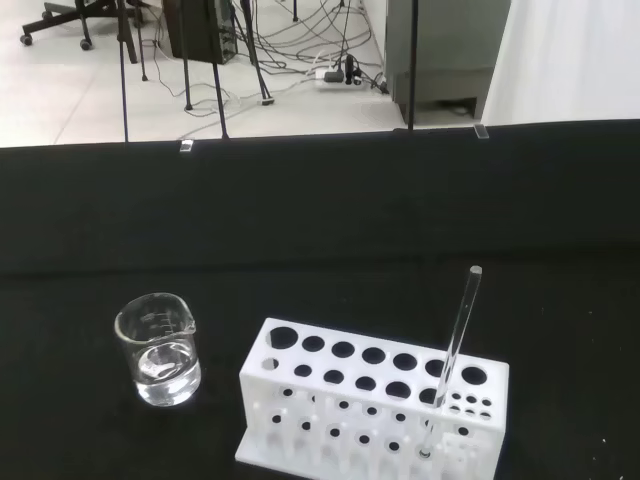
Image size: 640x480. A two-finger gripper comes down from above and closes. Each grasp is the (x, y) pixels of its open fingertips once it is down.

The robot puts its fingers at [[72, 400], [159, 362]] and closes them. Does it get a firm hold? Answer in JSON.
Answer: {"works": false, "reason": "finger_hits_object"}

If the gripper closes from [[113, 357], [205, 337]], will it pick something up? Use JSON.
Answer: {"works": true}

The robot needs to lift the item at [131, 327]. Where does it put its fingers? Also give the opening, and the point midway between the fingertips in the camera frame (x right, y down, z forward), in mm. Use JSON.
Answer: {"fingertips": [[109, 350], [201, 321]], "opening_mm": 90, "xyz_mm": [-163, 93, 603]}

